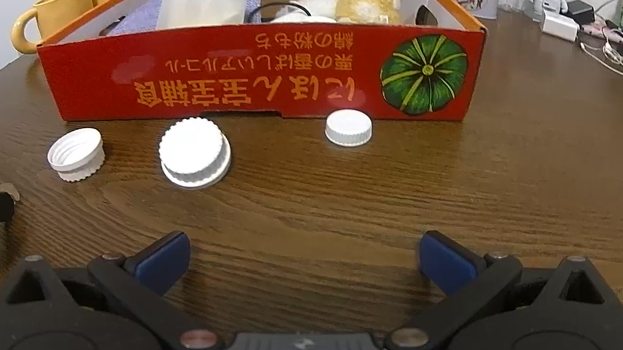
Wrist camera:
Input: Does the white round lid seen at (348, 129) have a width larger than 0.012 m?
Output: Yes
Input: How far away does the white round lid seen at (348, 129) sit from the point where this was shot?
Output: About 0.223 m from the camera.
